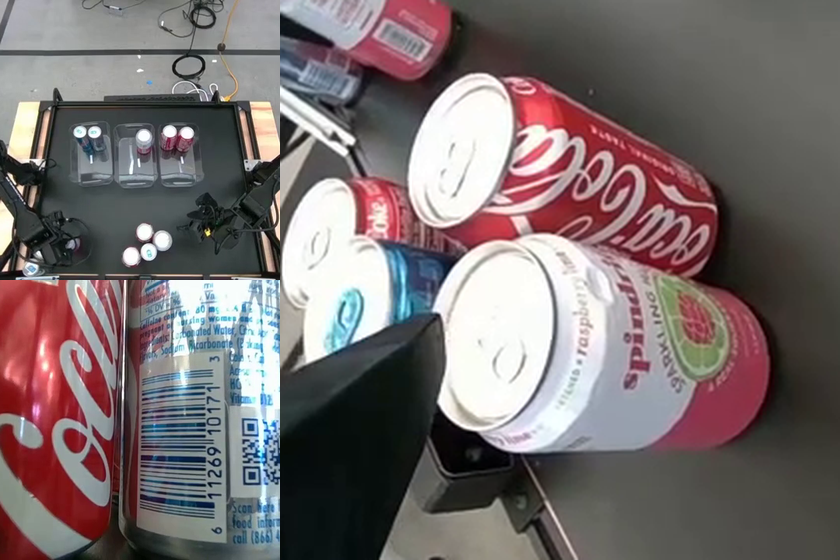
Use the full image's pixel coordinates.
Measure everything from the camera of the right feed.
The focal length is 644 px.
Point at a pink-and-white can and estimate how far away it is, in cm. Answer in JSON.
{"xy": [606, 350], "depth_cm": 17.7}
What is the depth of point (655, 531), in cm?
27.4
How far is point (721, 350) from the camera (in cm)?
22.4
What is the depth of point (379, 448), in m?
0.083
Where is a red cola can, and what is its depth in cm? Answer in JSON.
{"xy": [575, 189], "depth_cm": 21.4}
